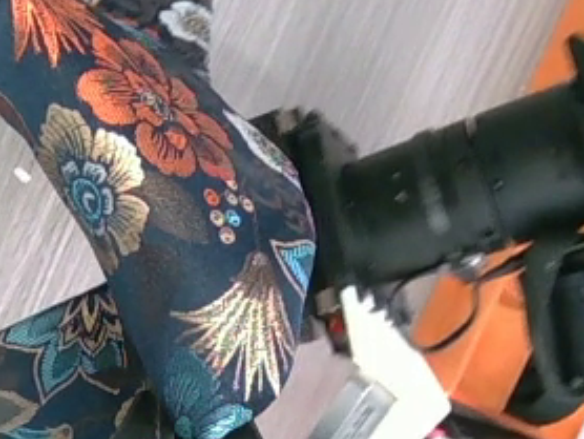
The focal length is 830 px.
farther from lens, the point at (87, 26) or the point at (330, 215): The point at (330, 215)
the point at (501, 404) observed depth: 0.659 m
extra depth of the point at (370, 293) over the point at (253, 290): 0.221 m
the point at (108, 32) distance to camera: 0.129 m
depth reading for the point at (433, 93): 0.562 m
